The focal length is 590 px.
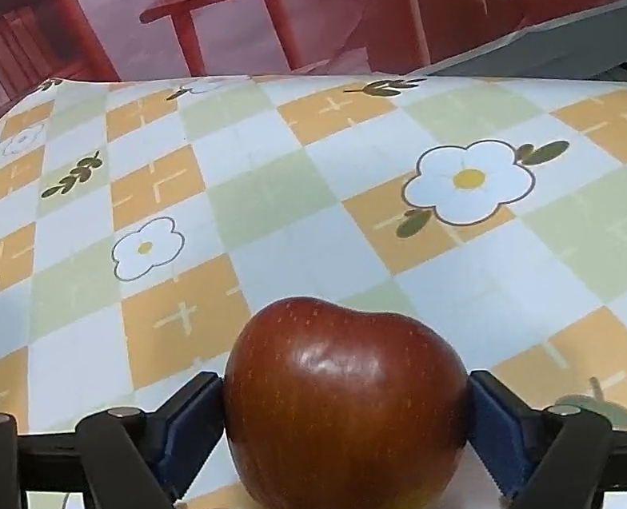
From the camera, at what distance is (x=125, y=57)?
737 mm

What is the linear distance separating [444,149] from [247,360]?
176 mm

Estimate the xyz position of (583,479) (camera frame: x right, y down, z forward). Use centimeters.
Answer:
(3.6, 3.1, 7.1)

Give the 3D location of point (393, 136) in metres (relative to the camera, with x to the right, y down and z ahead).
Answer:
(0.039, -0.059, 0.291)

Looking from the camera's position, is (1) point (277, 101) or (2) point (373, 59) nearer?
(1) point (277, 101)

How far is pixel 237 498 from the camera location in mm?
180

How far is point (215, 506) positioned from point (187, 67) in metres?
0.704

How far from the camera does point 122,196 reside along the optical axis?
33.3cm

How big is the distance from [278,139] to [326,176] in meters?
0.053

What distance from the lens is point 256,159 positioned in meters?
0.314

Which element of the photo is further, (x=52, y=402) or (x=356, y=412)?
(x=52, y=402)

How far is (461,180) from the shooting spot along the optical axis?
0.826 feet

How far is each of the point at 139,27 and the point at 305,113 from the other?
0.496 m

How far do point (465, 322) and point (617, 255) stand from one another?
6.2 centimetres

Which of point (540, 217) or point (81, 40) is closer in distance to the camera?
point (540, 217)

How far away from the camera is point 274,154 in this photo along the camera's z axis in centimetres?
31.3

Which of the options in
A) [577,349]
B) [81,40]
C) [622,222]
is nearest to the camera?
[577,349]

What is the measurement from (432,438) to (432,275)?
0.357 feet

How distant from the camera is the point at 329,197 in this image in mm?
273

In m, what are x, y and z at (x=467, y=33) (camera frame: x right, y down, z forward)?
(0.234, -0.337, 0.850)

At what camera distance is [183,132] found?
36.6 cm

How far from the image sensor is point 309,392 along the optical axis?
119 millimetres

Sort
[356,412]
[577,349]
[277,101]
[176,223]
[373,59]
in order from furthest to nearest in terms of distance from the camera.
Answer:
1. [373,59]
2. [277,101]
3. [176,223]
4. [577,349]
5. [356,412]
